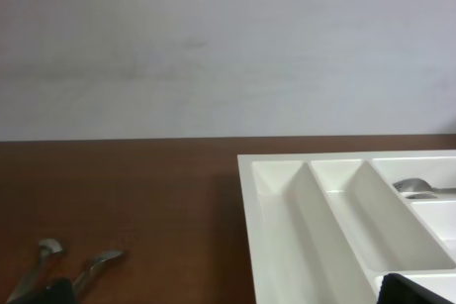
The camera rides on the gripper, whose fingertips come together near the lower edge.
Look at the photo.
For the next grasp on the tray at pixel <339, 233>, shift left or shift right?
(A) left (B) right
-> B
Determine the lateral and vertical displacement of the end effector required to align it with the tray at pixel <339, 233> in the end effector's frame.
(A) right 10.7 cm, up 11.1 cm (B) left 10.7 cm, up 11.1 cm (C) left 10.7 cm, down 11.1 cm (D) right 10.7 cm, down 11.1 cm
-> D
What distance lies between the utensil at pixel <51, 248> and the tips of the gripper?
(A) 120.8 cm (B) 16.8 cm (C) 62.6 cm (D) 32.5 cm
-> D
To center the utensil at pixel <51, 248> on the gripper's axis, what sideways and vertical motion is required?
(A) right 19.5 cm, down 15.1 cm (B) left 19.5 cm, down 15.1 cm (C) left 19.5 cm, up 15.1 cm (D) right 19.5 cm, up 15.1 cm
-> B
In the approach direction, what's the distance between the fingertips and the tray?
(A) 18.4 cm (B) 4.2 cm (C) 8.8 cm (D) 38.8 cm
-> A
